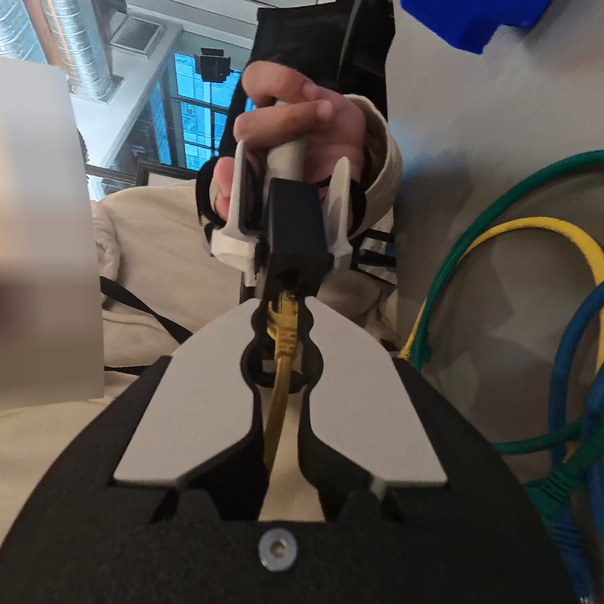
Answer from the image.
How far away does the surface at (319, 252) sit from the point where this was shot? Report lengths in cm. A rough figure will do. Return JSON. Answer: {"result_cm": 13}
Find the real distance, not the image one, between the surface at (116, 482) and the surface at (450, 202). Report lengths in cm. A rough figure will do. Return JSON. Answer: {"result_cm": 33}
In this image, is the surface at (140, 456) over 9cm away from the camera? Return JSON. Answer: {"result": false}
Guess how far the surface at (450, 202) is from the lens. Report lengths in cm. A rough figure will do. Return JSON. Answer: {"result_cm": 31}
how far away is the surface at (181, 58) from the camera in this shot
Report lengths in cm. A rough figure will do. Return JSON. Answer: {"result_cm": 448}
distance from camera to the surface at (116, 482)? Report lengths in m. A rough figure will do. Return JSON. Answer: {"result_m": 0.06}
